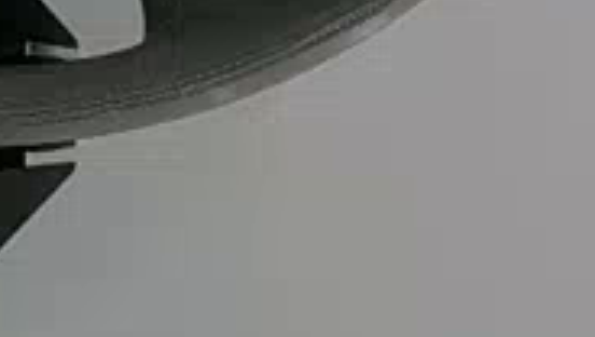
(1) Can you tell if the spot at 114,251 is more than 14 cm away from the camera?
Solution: yes
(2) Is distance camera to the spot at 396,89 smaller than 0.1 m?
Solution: no
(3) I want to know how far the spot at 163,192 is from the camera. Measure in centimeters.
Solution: around 24.6 cm
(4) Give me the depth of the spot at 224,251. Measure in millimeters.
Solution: around 250 mm
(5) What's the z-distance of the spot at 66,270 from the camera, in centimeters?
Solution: around 24.4 cm
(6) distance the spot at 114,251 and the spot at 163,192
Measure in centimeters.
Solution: around 2.5 cm
